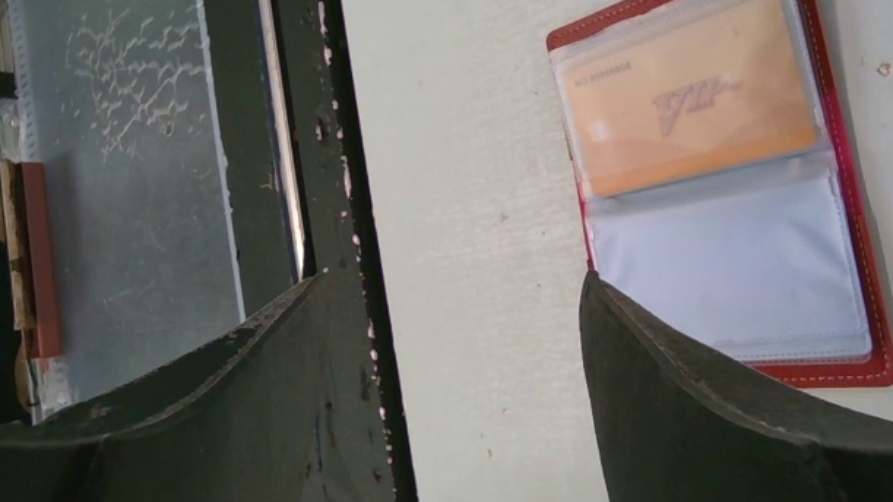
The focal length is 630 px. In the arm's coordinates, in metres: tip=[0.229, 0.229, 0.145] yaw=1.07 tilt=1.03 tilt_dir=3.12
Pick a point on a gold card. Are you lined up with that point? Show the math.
Gold card: at (689, 103)
Spot straight below the gripper: (651, 256)
Offset right in the picture ≈ 0.017 m
Offset up in the picture ≈ 0.059 m
Picture right, in the arm's axes = (cos(yaw), sin(yaw)) = (cos(1.07), sin(1.07)) = (0.480, 0.877)
Picture up, in the arm's axes = (-sin(yaw), cos(yaw)) = (-0.877, 0.480)
Move = offset right * picture right + offset up * picture up = 0.017 * (0.480, 0.877) + 0.059 * (-0.877, 0.480) = (-0.044, 0.043) m
Target = tip + move = (0.229, 0.229) + (-0.044, 0.043) = (0.185, 0.272) m
Distance to move = sqrt((-0.044)^2 + 0.043^2) = 0.062 m
Lined up (within 0.02 m)? 0.062 >= 0.02, so no
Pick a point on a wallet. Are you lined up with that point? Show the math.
Wallet: at (727, 239)
Spot straight below the gripper: (651, 256)
Offset right in the picture ≈ 0.030 m
Offset up in the picture ≈ 0.008 m
Picture right, in the arm's axes = (cos(yaw), sin(yaw)) = (cos(1.07), sin(1.07)) = (0.480, 0.877)
Picture up, in the arm's axes = (-sin(yaw), cos(yaw)) = (-0.877, 0.480)
Move = offset right * picture right + offset up * picture up = 0.030 * (0.480, 0.877) + 0.008 * (-0.877, 0.480) = (0.007, 0.030) m
Target = tip + move = (0.229, 0.229) + (0.007, 0.030) = (0.236, 0.259) m
Distance to move = sqrt(0.007^2 + 0.030^2) = 0.031 m
Lined up (within 0.02 m)? 0.031 >= 0.02, so no
